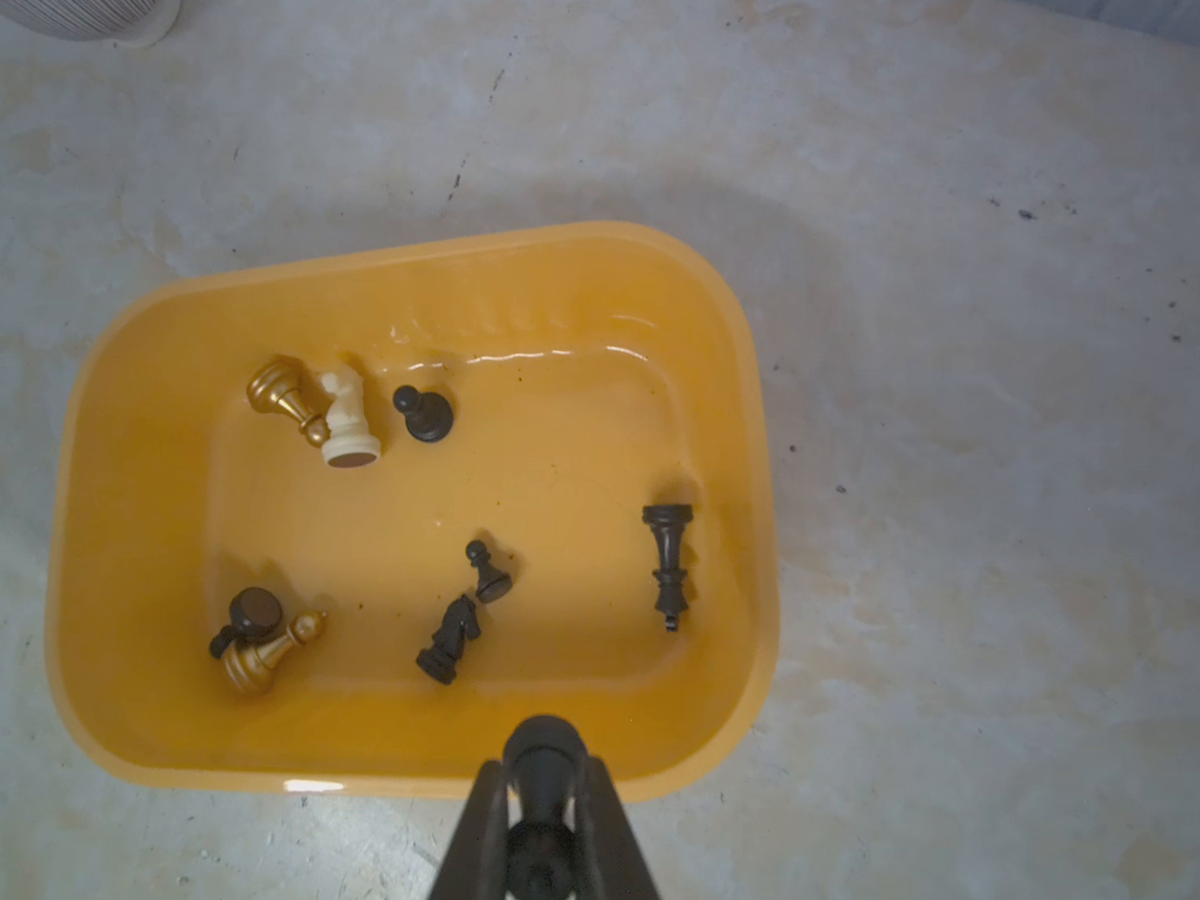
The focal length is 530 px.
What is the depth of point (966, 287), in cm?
21.3
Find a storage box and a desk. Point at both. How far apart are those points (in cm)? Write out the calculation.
Storage box: pixel (124, 498), depth: about 20.6 cm
Desk: pixel (983, 537), depth: about 19.9 cm
Difference across the image: about 32.9 cm
Depth difference = 20.6 - 19.9 = 0.7 cm
Straight-line distance = sqrt(difference across the image^2 + depth difference^2) = sqrt(32.9^2 + 0.7^2) = 32.9 cm
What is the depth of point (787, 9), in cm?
24.3
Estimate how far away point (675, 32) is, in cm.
25.1
